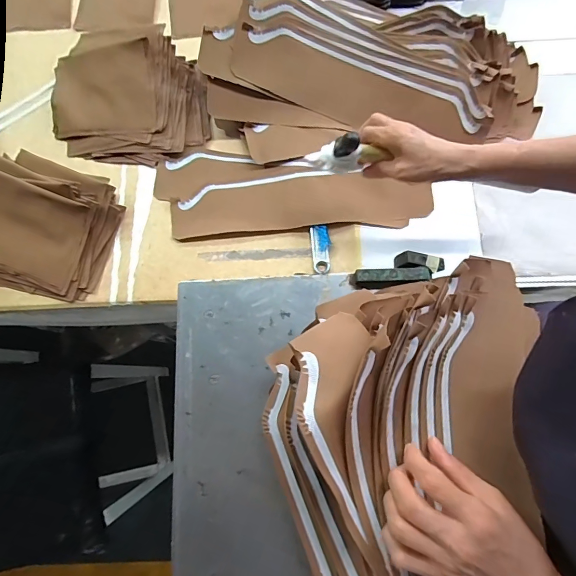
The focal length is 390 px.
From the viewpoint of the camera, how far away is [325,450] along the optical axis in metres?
0.321

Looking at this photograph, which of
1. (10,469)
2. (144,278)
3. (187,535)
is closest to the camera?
(187,535)

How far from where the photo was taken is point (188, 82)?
65.4 centimetres

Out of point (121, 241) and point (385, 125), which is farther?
point (121, 241)

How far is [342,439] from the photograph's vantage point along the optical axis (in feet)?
1.083

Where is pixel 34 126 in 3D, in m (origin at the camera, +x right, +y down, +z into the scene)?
(-0.440, -0.281, 0.670)

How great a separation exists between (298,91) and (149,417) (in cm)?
93.8

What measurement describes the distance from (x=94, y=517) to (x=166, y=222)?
0.581 m

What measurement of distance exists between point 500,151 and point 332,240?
26.0 centimetres

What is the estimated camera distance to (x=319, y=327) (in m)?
0.356

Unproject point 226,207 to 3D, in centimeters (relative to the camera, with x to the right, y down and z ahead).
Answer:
(-9.7, -12.8, 61.1)

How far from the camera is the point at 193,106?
658mm

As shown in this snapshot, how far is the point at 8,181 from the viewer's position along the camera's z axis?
569 mm

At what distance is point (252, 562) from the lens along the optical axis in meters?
0.395

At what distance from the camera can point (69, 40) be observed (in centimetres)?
70.6

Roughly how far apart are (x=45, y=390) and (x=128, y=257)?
1.741 feet

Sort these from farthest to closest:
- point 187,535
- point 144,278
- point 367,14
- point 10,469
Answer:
point 10,469 > point 367,14 > point 144,278 > point 187,535

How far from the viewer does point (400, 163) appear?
1.422ft

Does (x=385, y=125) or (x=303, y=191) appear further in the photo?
(x=303, y=191)

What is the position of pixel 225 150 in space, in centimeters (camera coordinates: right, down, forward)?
(-10.4, -22.9, 64.3)

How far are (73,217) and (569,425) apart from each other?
63.7 centimetres

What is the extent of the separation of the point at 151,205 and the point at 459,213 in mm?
488

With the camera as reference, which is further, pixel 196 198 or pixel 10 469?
pixel 10 469
